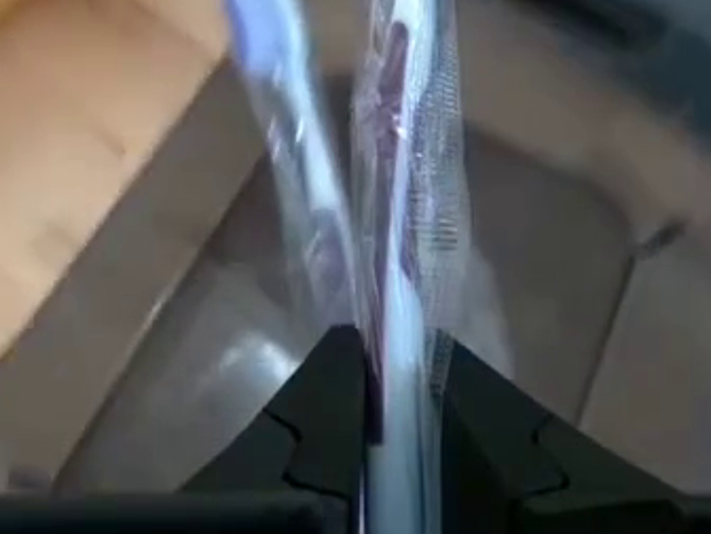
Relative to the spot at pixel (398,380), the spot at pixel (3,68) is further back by 5.0 inches.
